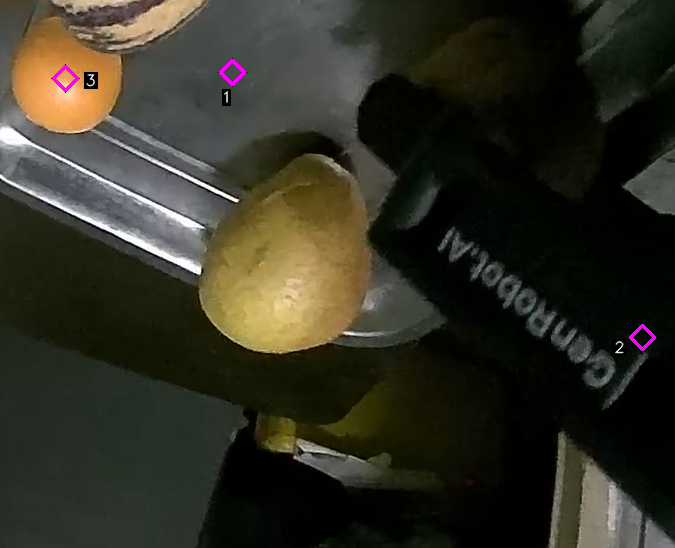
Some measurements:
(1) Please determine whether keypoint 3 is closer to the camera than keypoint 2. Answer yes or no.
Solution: No
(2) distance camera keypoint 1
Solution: 22.3cm
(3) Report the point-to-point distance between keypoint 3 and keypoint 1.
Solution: 5.3cm
